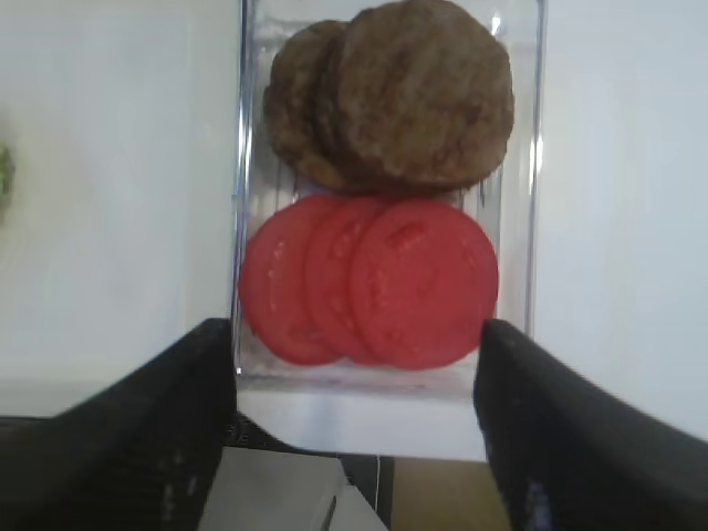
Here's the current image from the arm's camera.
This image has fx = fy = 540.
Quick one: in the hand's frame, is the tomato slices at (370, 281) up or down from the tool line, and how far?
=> 3.9 cm down.
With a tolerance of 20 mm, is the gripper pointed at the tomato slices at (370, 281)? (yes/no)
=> No
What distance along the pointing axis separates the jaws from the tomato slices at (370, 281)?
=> About 12.4 cm.
